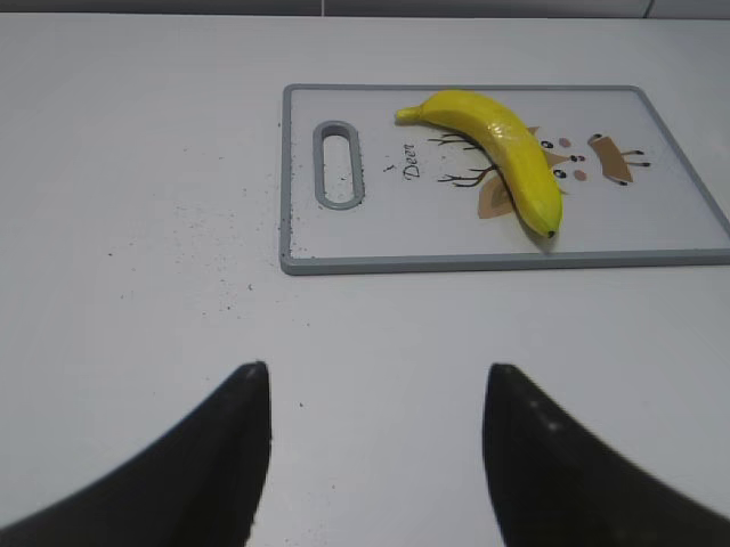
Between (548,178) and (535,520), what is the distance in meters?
0.374

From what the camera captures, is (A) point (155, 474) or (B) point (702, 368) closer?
(A) point (155, 474)

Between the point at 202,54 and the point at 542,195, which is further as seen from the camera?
the point at 202,54

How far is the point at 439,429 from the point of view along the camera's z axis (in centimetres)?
34.0

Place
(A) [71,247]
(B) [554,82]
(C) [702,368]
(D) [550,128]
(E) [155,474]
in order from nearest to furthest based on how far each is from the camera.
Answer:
1. (E) [155,474]
2. (C) [702,368]
3. (A) [71,247]
4. (D) [550,128]
5. (B) [554,82]

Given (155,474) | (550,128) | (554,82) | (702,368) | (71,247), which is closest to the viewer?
(155,474)

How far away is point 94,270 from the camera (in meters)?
0.407

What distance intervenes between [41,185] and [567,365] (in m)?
0.427

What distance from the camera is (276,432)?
13.18 inches

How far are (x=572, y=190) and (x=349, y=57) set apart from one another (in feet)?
0.896

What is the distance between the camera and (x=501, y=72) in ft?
1.902

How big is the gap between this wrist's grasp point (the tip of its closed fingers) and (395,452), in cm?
22.5

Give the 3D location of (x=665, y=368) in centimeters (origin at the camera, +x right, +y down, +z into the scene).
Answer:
(19.5, 7.3, 37.0)

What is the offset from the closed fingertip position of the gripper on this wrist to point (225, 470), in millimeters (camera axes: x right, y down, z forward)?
(-24, 1, -33)

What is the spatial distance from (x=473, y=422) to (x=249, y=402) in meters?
0.269

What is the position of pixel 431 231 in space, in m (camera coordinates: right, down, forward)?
(0.049, -0.019, 0.434)

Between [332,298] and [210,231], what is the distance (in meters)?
0.114

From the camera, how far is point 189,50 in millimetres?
589

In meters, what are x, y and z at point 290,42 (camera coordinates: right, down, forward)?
(-0.084, -0.230, 0.604)

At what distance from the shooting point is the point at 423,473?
12.70 inches

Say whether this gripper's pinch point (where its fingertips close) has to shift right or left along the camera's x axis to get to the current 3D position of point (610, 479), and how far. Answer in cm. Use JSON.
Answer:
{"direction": "right", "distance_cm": 3.1}

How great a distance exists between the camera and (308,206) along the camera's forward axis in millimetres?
447

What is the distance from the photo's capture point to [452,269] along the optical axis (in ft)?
1.372

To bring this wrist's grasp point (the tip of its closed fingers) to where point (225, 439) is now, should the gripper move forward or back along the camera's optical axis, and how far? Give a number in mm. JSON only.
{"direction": "back", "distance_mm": 33}

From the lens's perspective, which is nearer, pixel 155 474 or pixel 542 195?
pixel 155 474

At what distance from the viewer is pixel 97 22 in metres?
0.619

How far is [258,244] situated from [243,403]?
0.337m
